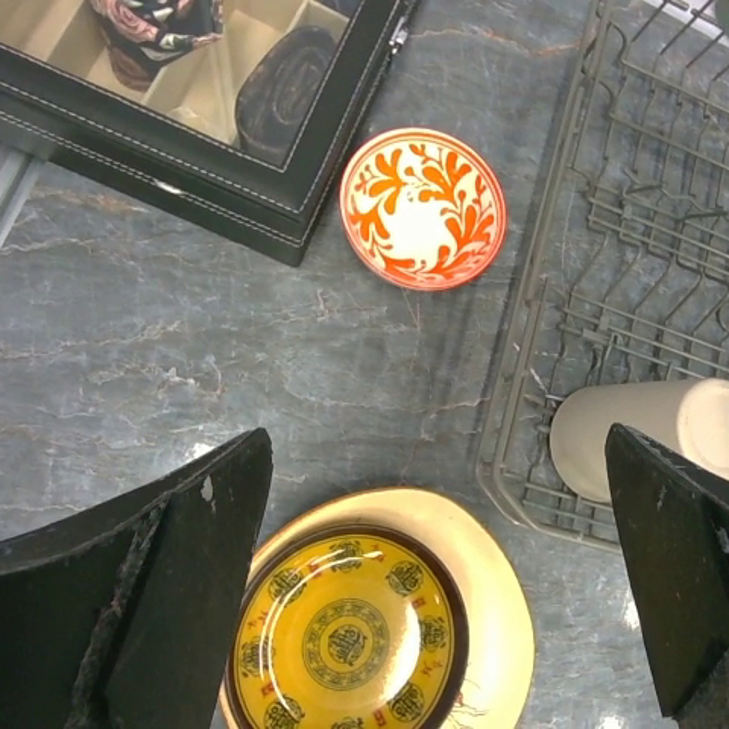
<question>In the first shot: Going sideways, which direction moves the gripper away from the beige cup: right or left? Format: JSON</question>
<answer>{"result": "left"}</answer>
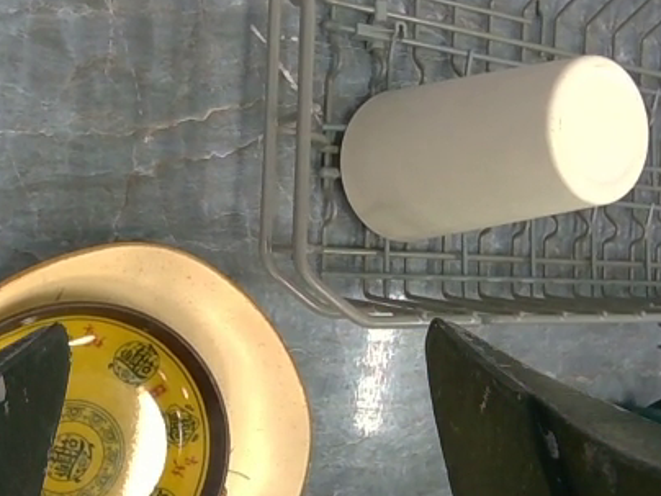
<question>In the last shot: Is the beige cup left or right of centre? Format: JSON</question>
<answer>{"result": "right"}</answer>
